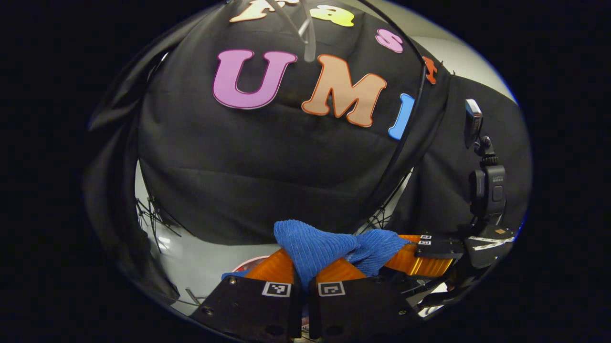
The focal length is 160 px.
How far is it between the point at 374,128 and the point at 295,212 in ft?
2.002

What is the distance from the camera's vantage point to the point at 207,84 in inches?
14.25

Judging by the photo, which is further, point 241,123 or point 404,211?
point 404,211

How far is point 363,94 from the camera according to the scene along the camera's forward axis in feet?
1.624

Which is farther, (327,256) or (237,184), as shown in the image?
(237,184)

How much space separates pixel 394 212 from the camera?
2.571 ft

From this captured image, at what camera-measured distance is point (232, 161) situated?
0.545 metres

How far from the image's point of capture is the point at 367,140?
634 millimetres

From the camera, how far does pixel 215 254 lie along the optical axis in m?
0.797

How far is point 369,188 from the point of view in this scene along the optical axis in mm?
756

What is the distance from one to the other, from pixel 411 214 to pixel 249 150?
1.015m

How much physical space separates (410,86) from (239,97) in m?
0.777

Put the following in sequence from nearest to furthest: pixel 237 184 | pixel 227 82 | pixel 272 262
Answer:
pixel 272 262 → pixel 227 82 → pixel 237 184

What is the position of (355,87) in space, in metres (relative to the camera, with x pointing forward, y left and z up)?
(0.473, -0.190, 0.372)

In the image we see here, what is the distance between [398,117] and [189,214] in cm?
124.5

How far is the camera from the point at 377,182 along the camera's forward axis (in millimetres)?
741

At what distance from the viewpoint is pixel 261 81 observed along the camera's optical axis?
0.413 meters

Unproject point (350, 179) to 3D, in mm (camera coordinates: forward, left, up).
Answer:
(738, -222, -31)

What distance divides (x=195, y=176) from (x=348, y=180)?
2.337 ft

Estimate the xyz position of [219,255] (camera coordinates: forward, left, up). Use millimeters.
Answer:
(800, 601, -651)

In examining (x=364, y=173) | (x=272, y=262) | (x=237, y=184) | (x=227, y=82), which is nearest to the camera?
(x=272, y=262)

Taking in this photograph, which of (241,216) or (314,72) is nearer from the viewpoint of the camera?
(314,72)

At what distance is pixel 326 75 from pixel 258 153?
1.357ft
